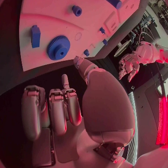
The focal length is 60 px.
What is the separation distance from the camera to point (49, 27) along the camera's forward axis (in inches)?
3.23

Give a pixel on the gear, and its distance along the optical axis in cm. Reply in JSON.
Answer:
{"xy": [59, 48], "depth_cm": 12.0}

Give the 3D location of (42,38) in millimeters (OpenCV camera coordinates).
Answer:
(-83, -73, 90)

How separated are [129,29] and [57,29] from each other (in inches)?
24.69

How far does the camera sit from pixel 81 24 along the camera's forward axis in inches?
4.63

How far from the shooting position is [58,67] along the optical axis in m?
0.22

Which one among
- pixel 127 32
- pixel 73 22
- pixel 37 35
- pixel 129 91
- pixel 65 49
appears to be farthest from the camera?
pixel 129 91

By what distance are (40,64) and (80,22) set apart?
136mm

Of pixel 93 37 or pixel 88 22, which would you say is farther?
pixel 93 37

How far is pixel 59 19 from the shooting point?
0.08 metres

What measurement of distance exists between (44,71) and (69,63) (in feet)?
0.39

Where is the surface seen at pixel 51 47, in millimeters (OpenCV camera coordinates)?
(-72, -65, 112)

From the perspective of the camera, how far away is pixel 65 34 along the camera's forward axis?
121mm

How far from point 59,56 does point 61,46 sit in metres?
0.03

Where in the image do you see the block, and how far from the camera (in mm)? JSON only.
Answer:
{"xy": [35, 36], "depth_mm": 58}

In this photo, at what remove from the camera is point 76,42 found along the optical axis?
0.17m

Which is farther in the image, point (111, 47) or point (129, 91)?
point (129, 91)

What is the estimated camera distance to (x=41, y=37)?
3.34 inches

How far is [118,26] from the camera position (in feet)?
0.73
